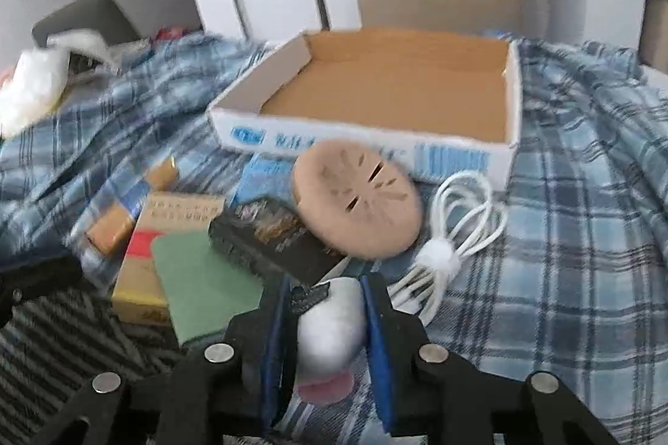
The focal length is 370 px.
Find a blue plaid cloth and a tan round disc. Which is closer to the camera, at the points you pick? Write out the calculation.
Blue plaid cloth: pixel (616, 281), depth ≈ 15.9 cm
Tan round disc: pixel (356, 201), depth ≈ 20.3 cm
Comparison: 15.9 < 20.3
Closer: blue plaid cloth
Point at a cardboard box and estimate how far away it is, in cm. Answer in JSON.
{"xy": [434, 100], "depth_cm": 32.8}
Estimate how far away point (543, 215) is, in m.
0.208
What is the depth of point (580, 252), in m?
0.181
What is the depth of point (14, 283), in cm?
11.9
